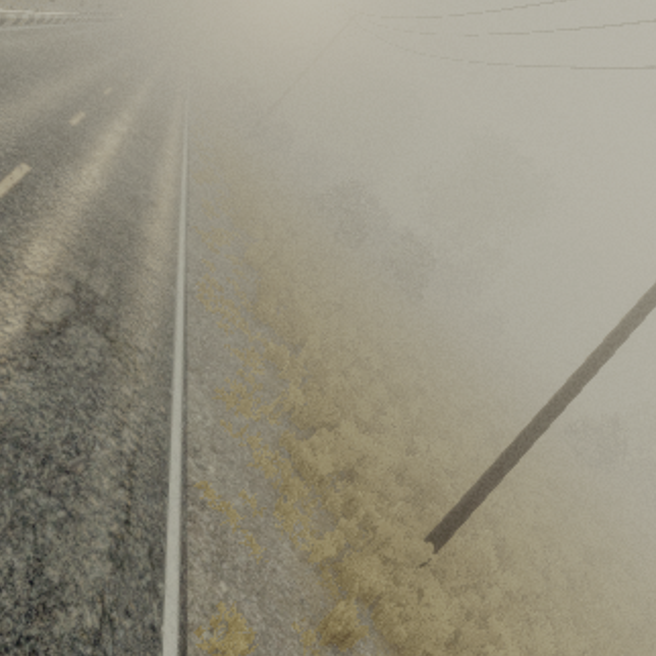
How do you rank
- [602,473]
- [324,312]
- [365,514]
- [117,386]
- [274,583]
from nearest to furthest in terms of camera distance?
[274,583] → [117,386] → [365,514] → [324,312] → [602,473]

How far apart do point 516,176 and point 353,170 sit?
24577 millimetres

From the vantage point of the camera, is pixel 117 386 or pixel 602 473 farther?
pixel 602 473

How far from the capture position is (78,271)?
10.7 m

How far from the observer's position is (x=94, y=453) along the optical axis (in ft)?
25.0

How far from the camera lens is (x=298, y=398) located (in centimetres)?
1244

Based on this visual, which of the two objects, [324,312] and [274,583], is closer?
[274,583]

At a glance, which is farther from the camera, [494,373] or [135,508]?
[494,373]

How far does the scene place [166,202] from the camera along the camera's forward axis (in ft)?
58.6

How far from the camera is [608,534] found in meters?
22.6

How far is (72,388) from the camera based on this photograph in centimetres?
824

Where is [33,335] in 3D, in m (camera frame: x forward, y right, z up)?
(8.49, -3.58, -0.01)

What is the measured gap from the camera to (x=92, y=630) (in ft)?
19.5

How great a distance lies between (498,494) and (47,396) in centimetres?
1290

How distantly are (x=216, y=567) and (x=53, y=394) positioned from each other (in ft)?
8.75

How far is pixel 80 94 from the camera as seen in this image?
20.9 meters

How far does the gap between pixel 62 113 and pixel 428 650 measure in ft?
51.0

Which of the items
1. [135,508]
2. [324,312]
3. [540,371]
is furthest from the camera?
[540,371]
